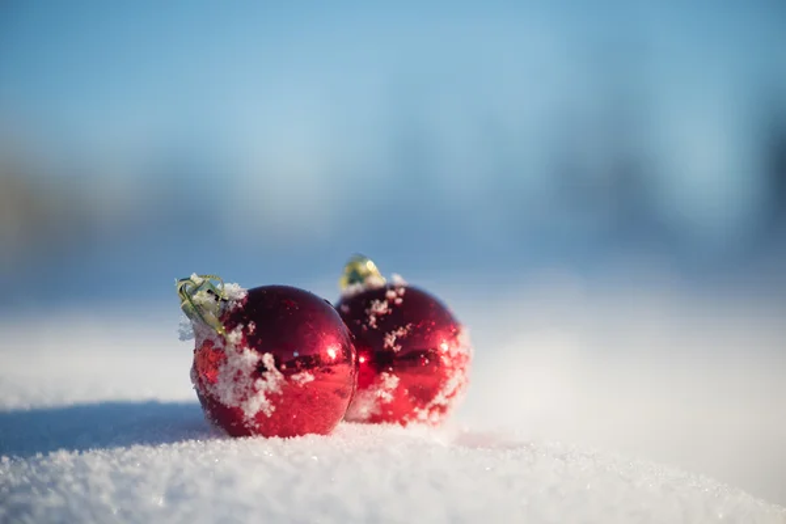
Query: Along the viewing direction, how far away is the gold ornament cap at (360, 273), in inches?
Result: 16.4
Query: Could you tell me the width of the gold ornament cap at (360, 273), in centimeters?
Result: 1.7
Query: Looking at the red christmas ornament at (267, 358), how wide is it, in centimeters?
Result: 5.7
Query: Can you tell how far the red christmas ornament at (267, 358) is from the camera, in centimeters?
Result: 33.3
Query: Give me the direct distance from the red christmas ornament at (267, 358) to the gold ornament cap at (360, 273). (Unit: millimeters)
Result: 92
